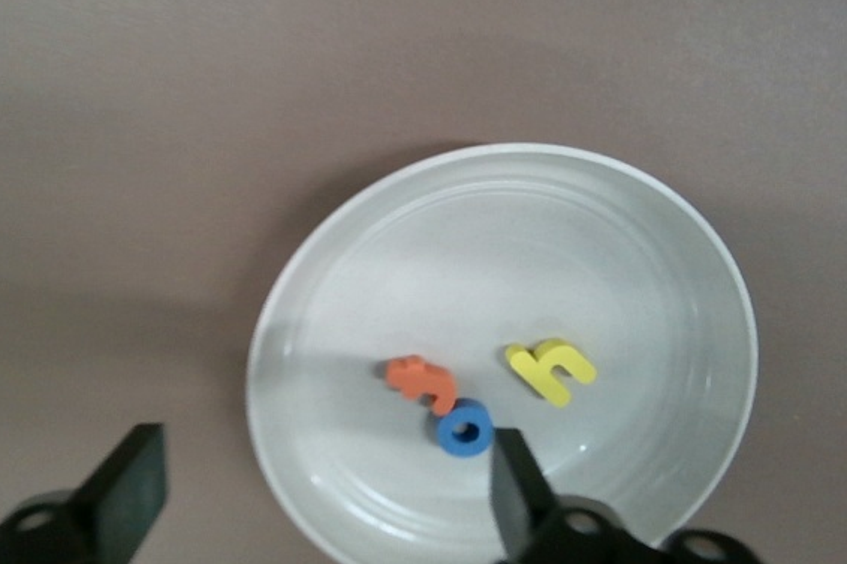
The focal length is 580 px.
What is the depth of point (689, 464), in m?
0.241
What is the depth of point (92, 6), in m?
0.211
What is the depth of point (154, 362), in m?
0.246
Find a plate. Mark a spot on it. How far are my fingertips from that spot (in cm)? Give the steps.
Where the fingertips would meet: pixel (333, 443), depth: about 16.4 cm
Plate: pixel (482, 249), depth: about 22.9 cm
Forward = object depth - fingertip depth = 22.9 - 16.4 = 6.5 cm
Right of the fingertips: about 5.5 cm
Down from the fingertips: about -5.3 cm
Straight-line distance = sqrt(forward^2 + right^2 + down^2) = sqrt(6.5^2 + 5.5^2 + (-5.3)^2) = 10.0 cm
